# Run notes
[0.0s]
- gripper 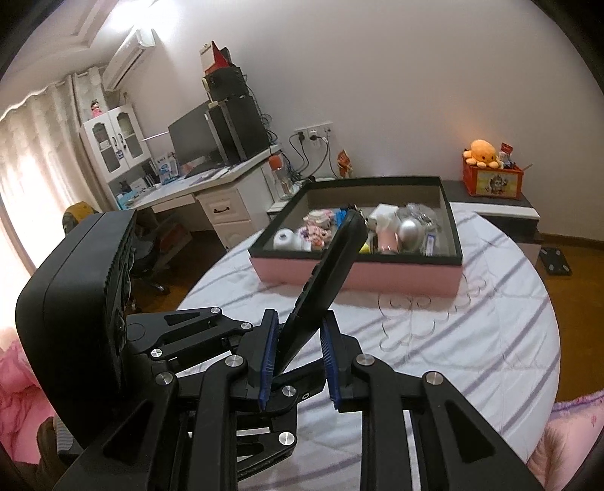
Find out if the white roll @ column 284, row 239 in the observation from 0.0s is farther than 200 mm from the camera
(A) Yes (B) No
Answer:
A
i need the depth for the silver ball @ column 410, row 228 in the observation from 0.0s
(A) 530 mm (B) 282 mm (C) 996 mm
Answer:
B
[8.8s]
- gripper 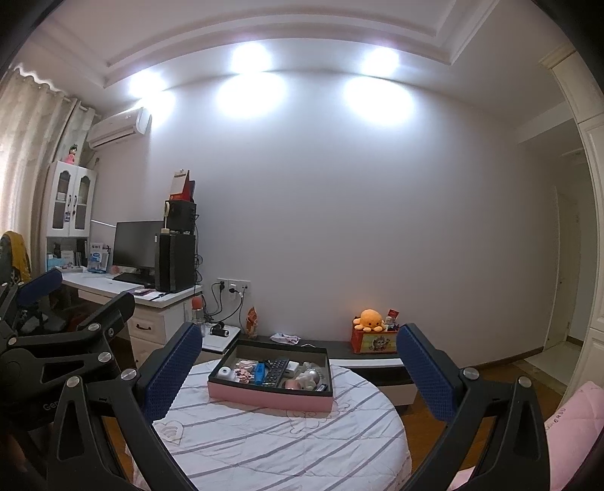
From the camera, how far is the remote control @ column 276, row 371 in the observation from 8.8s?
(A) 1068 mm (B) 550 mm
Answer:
B
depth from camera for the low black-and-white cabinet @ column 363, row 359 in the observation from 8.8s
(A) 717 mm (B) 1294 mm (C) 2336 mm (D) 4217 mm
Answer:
B
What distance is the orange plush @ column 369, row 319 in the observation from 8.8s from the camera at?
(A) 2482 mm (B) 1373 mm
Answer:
B
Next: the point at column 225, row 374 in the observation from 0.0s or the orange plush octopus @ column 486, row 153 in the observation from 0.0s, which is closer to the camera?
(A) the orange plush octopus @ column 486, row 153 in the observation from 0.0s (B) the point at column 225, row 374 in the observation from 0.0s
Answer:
B
